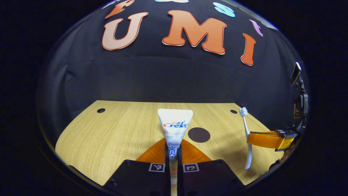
Of the black cloth wall located at [171, 75] and the wooden desktop located at [116, 132], the one in front from the camera's view is the wooden desktop.
Measured point to point, the wooden desktop located at [116, 132] and the black cloth wall located at [171, 75] are forty-three centimetres apart.
Between the spot at pixel [193, 75] and the spot at pixel [195, 44], the lens is nearest to the spot at pixel [195, 44].
Between the spot at pixel [217, 102] and the spot at pixel [181, 40], the nearer to the camera turns out to be the spot at pixel [181, 40].
From the camera, the spot at pixel [219, 88] is more distant than the spot at pixel [134, 148] by thirty-three centimetres.
The depth at the spot at pixel [229, 51] is forty-four centimetres.
